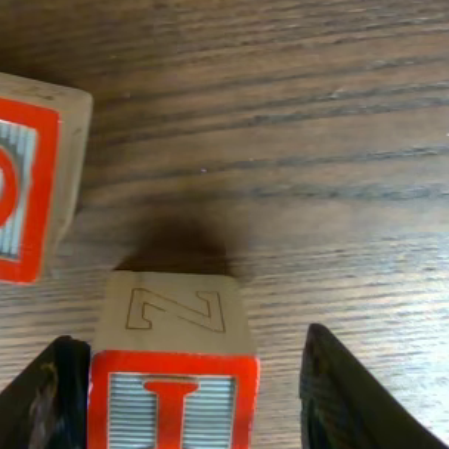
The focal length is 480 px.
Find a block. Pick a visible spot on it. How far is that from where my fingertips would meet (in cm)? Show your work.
Where the fingertips would meet: at (173, 361), depth ≈ 9.5 cm
Block: at (175, 362), depth ≈ 8.2 cm
Forward = object depth − fingertip depth = 8.2 − 9.5 = -1.3 cm
Right of the fingertips ≈ 0.0 cm
Down from the fingertips ≈ -0.4 cm
Straight-line distance = √(forward² + right² + down²) = √((-1.3)² + 0.0² + (-0.4)²) = 1.4 cm
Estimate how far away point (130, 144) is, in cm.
10.3
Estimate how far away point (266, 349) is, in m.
0.117
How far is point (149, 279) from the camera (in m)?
0.107
